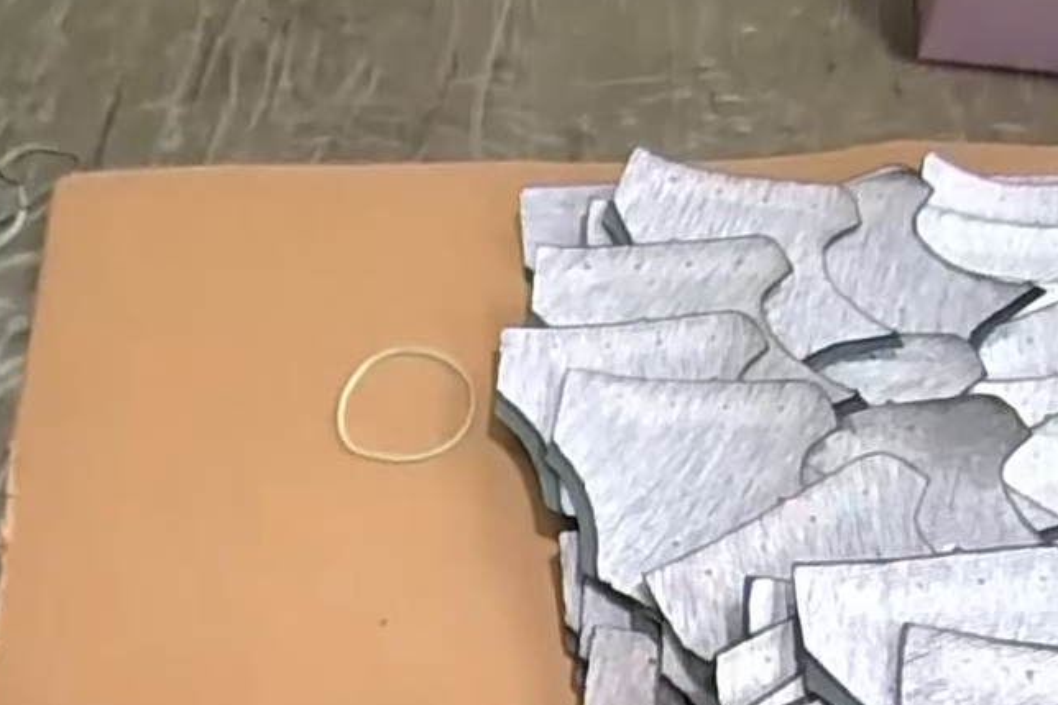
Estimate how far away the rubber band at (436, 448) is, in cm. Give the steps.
Edge pixels: (333, 407), (478, 407)
True size: about 5.9 cm
Apparent size = 478 - 333 = 145 px
Focal length: about 1100 px
Depth = focal length * true size / apparent size = 1100 * 5.9 / 145 = 44.8 cm
